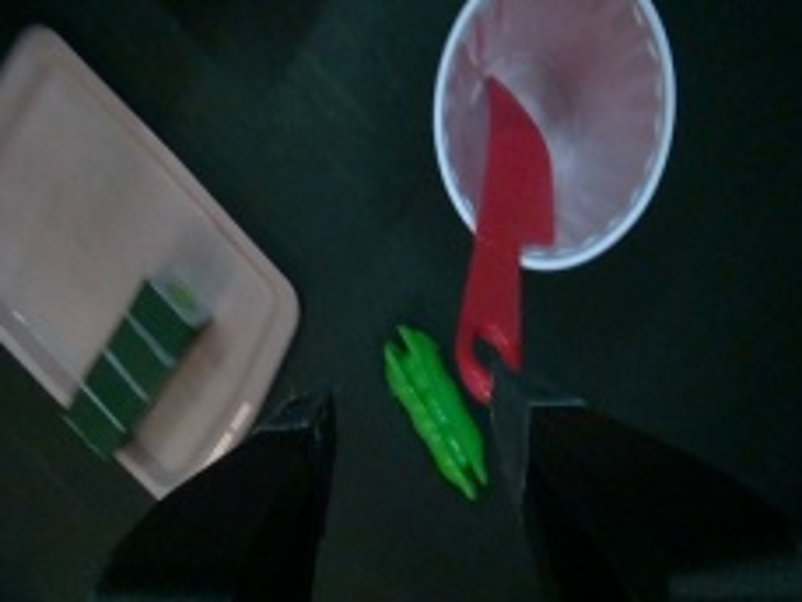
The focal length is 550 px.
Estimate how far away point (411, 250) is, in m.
0.358
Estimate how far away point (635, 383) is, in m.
0.358
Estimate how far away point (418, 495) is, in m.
0.379
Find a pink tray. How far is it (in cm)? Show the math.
Location: (61, 201)
Edge pixels: (14, 351), (190, 180)
Size in the image = √((190 − 14)² + (351 − 180)²) = 245 px
Actual size ≈ 16.1 cm
Depth = focal length × actual size / size in the image = 550 × 16.1 / 245 = 36.1 cm
